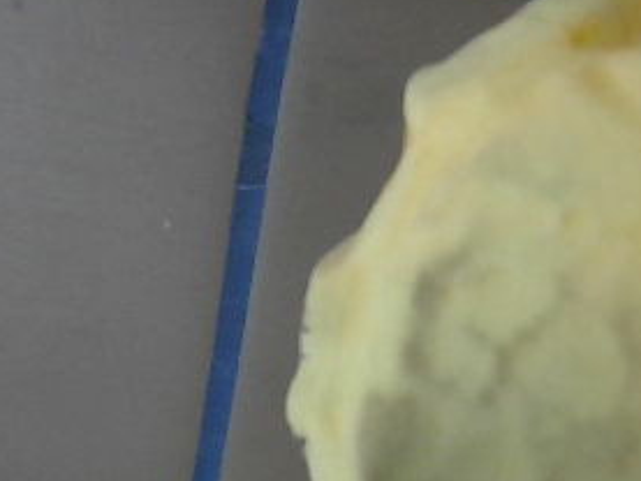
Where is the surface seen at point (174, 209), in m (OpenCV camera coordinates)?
(-0.048, -0.010, 0.365)

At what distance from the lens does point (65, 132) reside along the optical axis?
36.0 centimetres

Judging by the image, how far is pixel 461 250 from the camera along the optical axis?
200 millimetres

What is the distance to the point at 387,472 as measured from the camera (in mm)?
182

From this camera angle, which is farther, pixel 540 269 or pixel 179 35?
pixel 179 35

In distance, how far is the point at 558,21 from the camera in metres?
0.22

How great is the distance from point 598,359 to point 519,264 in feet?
0.07

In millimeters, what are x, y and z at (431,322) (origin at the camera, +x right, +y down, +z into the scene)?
(20, 15, 191)

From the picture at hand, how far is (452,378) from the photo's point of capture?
185mm

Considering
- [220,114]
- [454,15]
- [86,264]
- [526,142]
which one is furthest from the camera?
[86,264]

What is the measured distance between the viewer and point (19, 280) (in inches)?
15.06

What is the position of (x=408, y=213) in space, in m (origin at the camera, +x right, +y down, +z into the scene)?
(0.017, -0.005, 0.209)

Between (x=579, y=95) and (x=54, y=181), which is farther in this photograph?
(x=54, y=181)

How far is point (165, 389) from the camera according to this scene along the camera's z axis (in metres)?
0.39

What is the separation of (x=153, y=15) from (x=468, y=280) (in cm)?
18.2

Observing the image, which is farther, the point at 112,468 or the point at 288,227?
the point at 112,468

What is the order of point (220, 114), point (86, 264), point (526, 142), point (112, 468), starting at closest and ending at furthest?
point (526, 142) → point (220, 114) → point (86, 264) → point (112, 468)

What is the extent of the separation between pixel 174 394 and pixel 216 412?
0.02 m

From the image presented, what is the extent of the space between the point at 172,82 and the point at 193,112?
0.038ft

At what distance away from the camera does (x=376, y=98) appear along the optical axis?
13.47 inches

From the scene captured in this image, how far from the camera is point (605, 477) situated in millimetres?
177

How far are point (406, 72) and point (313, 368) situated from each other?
0.14 meters
